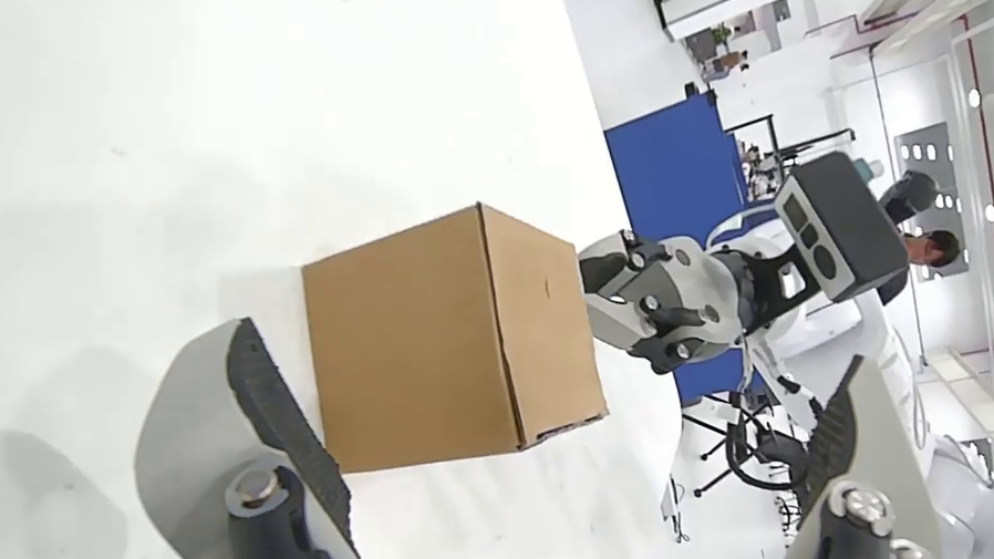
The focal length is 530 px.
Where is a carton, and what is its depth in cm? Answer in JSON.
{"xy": [451, 339], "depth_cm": 17.6}
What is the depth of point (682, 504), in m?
3.14
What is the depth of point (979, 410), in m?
6.37
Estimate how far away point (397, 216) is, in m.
0.26
